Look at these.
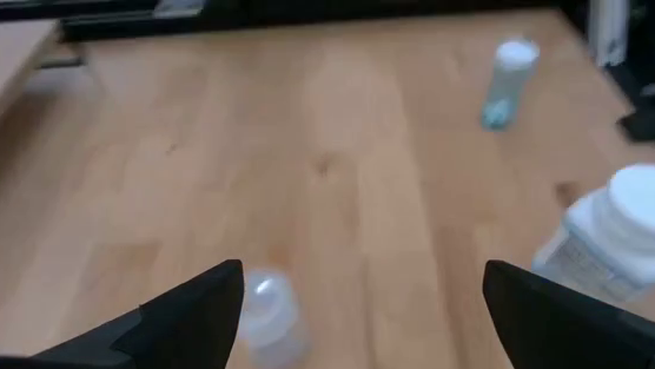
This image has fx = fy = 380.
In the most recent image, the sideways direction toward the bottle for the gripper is right.
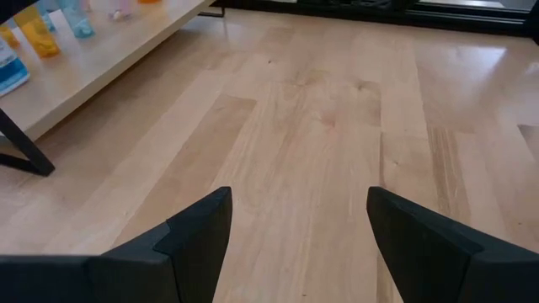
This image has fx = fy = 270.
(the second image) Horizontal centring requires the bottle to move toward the right.
